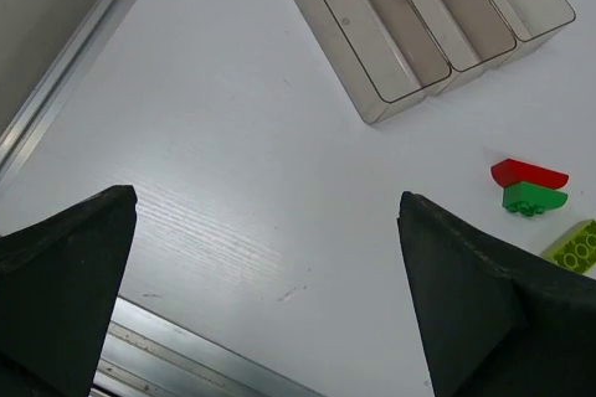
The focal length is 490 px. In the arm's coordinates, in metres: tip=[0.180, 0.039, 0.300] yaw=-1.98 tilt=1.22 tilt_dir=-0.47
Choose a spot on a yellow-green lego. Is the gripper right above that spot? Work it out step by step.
Yellow-green lego: at (586, 243)
Spot straight below the gripper: (228, 273)
Gap right in the image ≈ 0.331 m
Gap up in the image ≈ 0.029 m
Image right, in the arm's axes = (cos(yaw), sin(yaw)) = (cos(-1.98), sin(-1.98)) = (-0.398, -0.917)
Image up, in the arm's axes = (-sin(yaw), cos(yaw)) = (0.917, -0.398)
Move = gap right × image right + gap up × image up = 0.331 × (-0.398, -0.917) + 0.029 × (0.917, -0.398) = (-0.105, -0.315) m
New position = tip + move = (0.180, 0.039) + (-0.105, -0.315) = (0.075, -0.276) m
Distance to move = √((-0.105)² + (-0.315)²) = 0.332 m
Lined up (within 0.02 m)? 0.332 ≥ 0.02, so no
